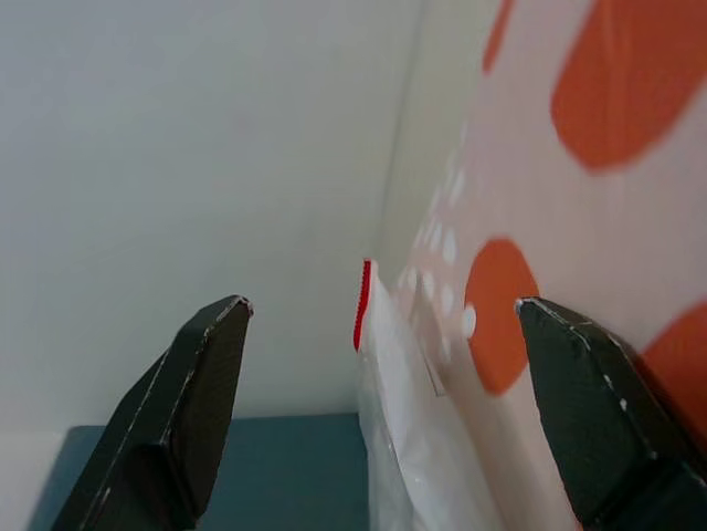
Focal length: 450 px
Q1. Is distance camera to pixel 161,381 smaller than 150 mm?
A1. yes

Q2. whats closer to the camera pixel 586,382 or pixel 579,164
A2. pixel 586,382

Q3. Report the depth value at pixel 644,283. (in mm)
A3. 87

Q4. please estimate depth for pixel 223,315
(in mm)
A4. 92

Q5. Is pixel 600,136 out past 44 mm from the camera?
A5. yes

